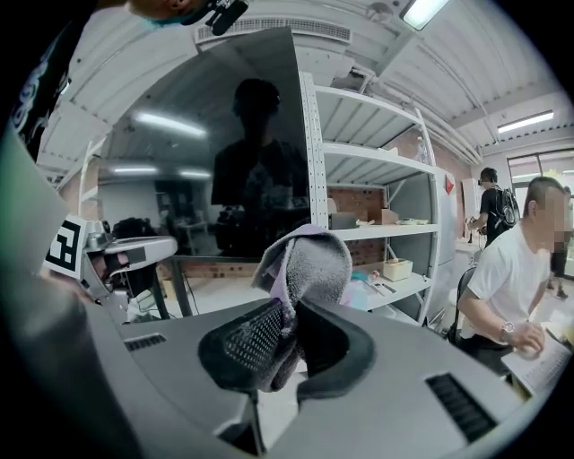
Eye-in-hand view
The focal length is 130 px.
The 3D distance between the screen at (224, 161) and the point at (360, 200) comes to 1.410 metres.
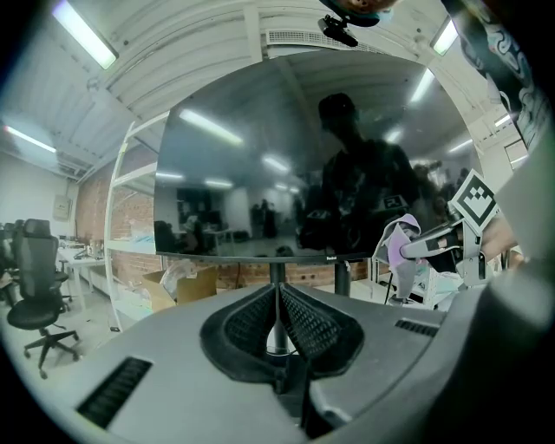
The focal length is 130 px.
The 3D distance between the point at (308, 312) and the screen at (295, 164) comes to 0.300 metres.
